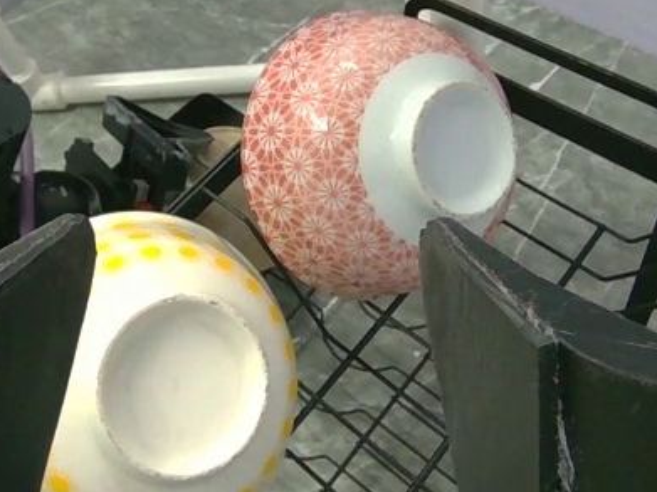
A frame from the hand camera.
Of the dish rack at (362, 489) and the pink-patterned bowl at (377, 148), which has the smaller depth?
Looks like the pink-patterned bowl.
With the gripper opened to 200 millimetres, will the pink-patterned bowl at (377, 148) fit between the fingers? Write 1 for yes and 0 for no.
1
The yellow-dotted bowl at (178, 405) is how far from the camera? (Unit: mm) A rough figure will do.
That's 215 millimetres.
